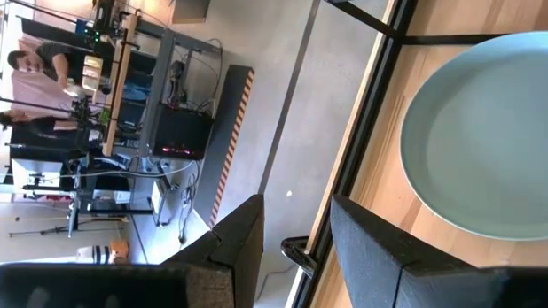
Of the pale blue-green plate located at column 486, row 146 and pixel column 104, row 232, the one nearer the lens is the pale blue-green plate located at column 486, row 146.
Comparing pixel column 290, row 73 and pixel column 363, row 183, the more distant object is pixel column 290, row 73.
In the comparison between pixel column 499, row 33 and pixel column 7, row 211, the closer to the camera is pixel column 499, row 33.
